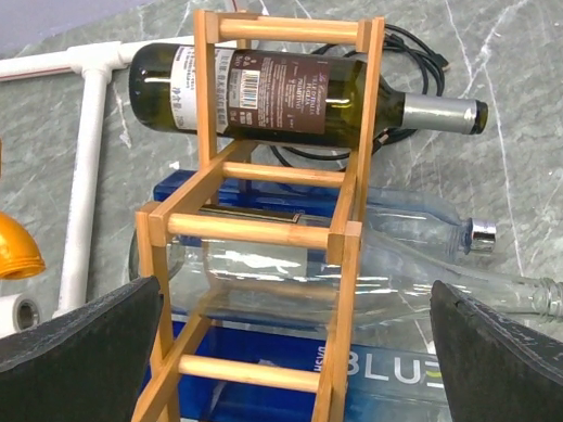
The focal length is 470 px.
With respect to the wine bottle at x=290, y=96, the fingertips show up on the right side of the frame.
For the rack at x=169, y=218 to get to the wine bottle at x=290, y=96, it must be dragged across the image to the right.
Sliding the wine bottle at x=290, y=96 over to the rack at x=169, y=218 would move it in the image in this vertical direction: down.
